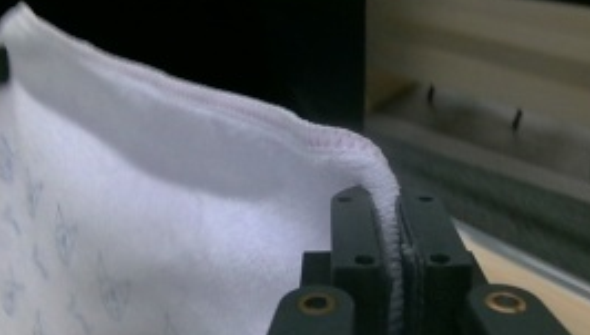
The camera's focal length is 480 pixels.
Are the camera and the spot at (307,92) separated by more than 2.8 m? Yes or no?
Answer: no
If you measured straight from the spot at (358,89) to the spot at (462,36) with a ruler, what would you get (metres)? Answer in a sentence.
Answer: The 3D distance between the spot at (358,89) and the spot at (462,36) comes to 0.36 m.
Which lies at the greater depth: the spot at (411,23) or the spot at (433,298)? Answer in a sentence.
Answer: Seen from the camera, of the spot at (411,23) and the spot at (433,298) the further one is the spot at (411,23).
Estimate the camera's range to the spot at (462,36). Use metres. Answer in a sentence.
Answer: From the viewpoint of this photo, the spot at (462,36) is 1.47 m away.
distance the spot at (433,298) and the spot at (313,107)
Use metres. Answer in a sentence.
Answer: Measured in 3D, the distance from the spot at (433,298) to the spot at (313,107) is 1.30 m.
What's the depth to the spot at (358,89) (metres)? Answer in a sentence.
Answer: The depth of the spot at (358,89) is 1.47 m.
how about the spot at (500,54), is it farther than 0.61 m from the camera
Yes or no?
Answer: yes
